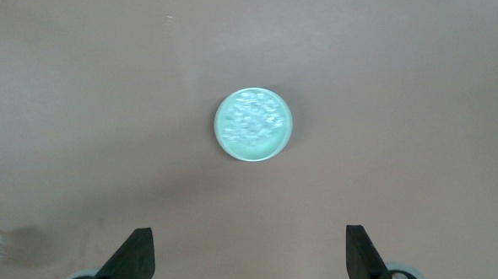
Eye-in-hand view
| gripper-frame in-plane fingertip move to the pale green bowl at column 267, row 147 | 0.6 cm to the right; 5.7 cm down |
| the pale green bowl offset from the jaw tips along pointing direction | 44.5 cm |
